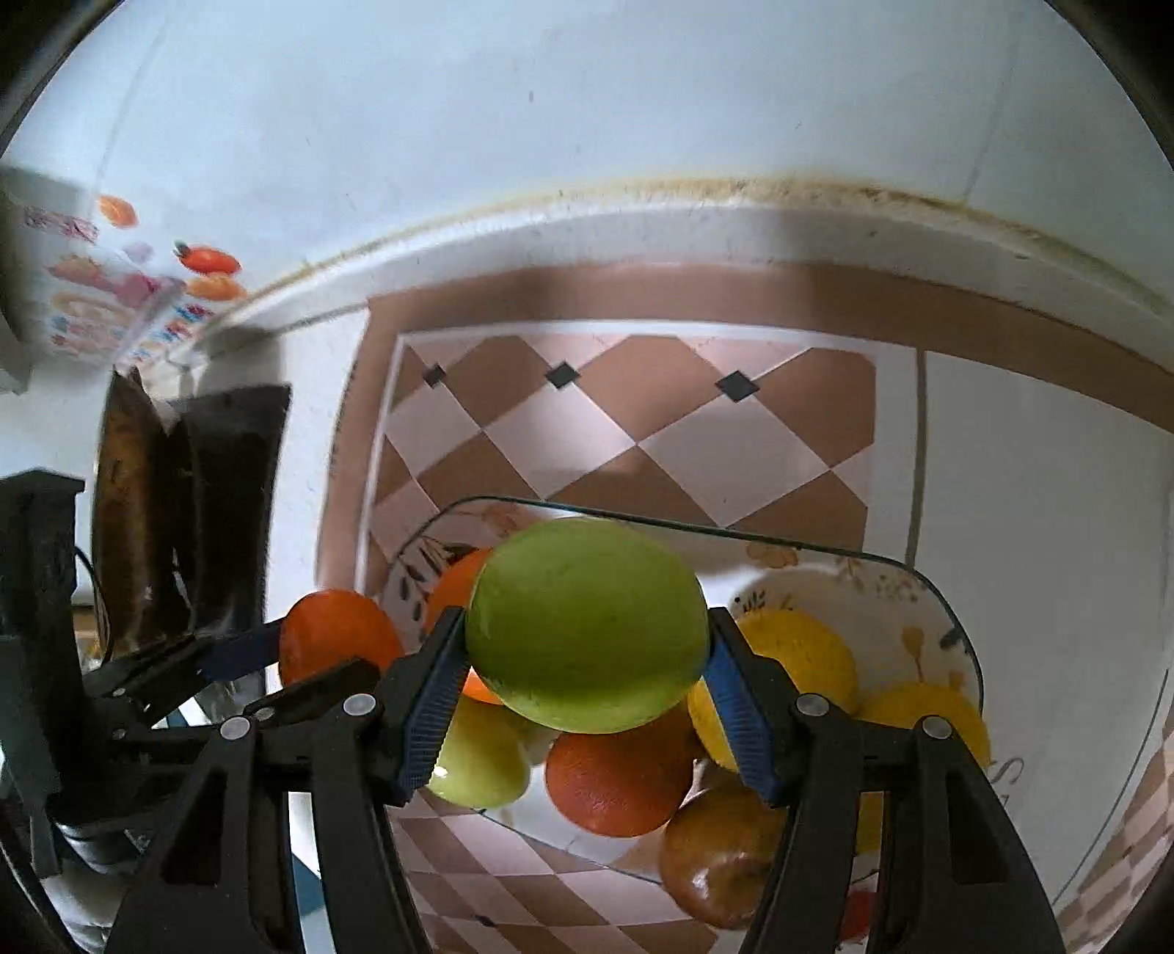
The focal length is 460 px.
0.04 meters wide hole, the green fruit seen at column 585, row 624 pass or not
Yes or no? no
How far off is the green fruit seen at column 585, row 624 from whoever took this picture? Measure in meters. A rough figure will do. roughly 0.09 meters
